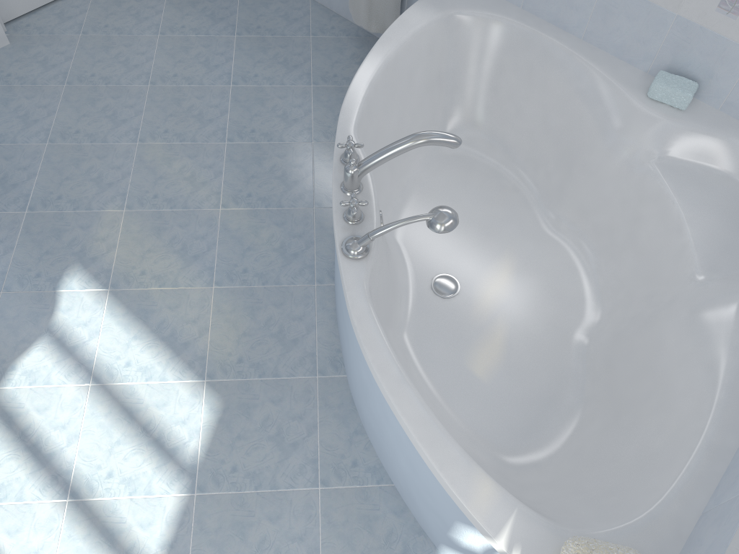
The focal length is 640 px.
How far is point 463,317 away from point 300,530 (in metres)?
0.81

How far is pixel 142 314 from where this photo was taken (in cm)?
202

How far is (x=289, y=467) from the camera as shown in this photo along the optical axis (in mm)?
1775

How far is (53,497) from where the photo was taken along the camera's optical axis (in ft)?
5.57

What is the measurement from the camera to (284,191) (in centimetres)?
234

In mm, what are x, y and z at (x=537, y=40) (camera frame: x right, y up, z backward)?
(586, 826, -2236)

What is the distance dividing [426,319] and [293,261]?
0.49 m

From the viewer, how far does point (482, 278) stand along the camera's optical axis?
214 cm

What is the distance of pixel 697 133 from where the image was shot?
1996 millimetres

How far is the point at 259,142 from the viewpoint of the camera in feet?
8.12

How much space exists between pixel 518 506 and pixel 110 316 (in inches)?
53.8

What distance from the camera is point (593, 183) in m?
2.16

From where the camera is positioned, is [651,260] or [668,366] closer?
[668,366]

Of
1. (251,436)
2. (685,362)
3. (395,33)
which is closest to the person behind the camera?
(685,362)

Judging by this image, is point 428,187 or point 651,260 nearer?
point 651,260

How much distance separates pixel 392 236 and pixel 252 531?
3.42ft

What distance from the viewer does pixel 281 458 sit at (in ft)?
5.87

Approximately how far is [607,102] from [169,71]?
1739mm

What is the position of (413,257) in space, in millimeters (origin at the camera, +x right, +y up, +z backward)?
(148, 65, -2174)

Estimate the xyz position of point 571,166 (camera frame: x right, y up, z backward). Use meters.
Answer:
(0.70, 0.39, -2.23)

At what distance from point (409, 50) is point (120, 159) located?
1.13m

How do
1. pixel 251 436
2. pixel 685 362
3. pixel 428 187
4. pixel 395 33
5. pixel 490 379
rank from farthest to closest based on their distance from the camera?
1. pixel 428 187
2. pixel 395 33
3. pixel 490 379
4. pixel 251 436
5. pixel 685 362
